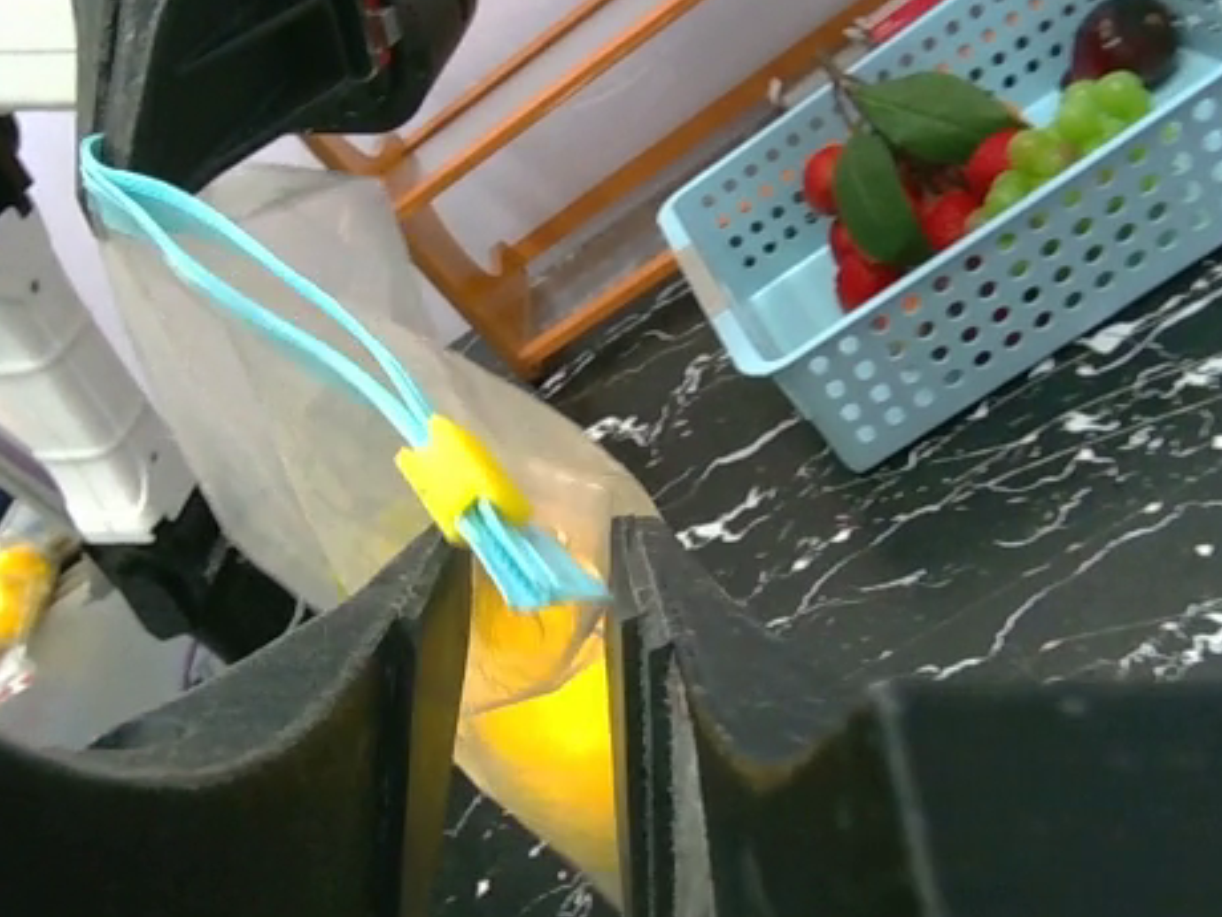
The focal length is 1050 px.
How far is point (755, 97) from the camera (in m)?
0.807
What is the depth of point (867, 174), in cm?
49.5
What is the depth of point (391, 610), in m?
0.110
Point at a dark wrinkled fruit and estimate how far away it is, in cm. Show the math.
Pixel: (1127, 33)
Edges: (1076, 34), (1179, 44)
Span in pixels = √((1179 − 1076)² + (44 − 34)²) = 103 px
Real span ≈ 5.0 cm
Depth = focal length × real span / span in pixels = 1050 × 5.0 / 103 = 51.0 cm
